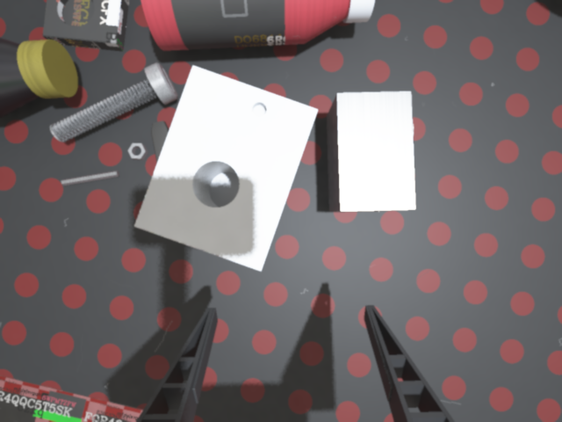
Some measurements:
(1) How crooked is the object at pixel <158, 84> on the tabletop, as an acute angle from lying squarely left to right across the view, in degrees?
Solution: 26
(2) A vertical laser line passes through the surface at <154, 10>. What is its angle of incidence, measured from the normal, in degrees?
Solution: 44
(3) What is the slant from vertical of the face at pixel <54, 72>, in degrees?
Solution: 0
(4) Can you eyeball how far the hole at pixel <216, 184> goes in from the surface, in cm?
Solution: 3.4
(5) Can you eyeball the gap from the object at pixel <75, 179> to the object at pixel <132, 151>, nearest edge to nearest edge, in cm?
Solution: 1.3
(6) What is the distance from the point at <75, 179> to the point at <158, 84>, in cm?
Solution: 8.1
